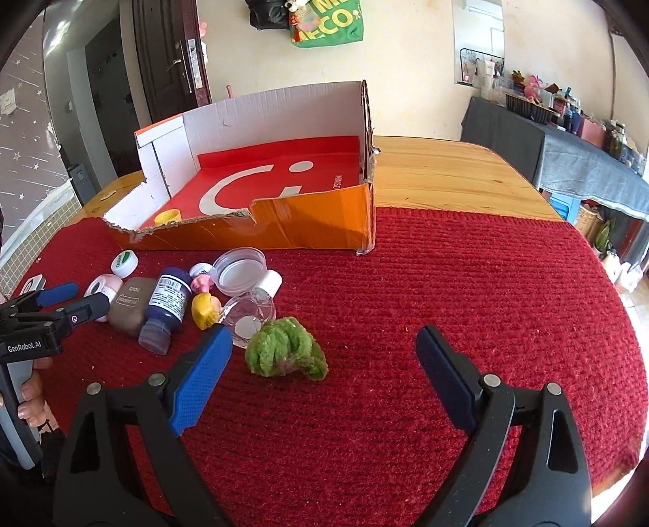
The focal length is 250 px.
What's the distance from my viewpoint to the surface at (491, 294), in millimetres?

139 mm.

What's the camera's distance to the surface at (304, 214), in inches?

6.0 in.

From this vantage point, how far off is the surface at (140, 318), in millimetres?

133 mm.

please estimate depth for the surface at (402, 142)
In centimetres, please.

38.8 cm.

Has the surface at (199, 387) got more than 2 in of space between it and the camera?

Yes.

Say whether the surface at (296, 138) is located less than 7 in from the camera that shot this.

No.

